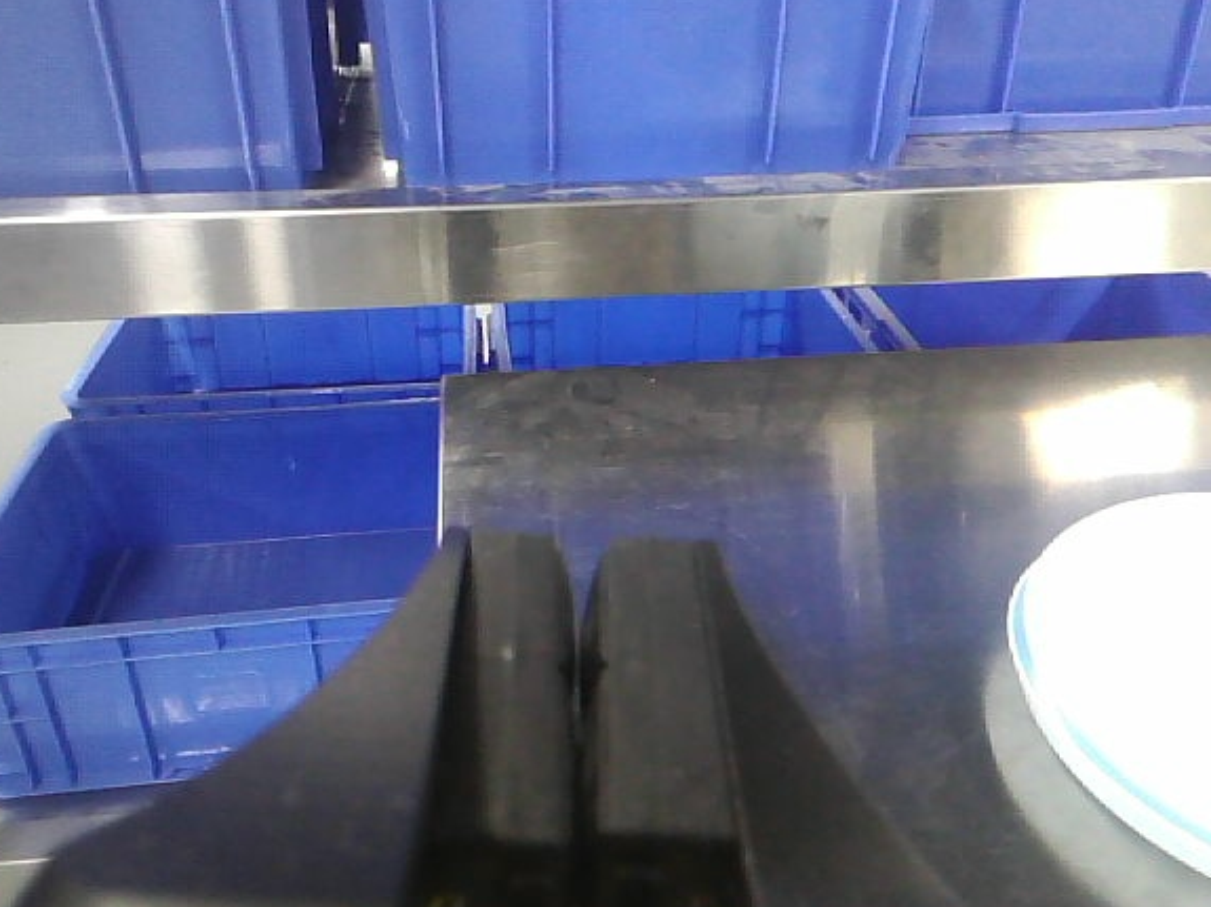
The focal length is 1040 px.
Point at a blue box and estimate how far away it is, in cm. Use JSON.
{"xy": [586, 51], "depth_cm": 60.0}
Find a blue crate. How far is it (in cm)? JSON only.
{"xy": [169, 577], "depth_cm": 112.5}
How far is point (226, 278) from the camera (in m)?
0.580
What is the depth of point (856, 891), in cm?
6.5
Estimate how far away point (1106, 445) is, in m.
0.539
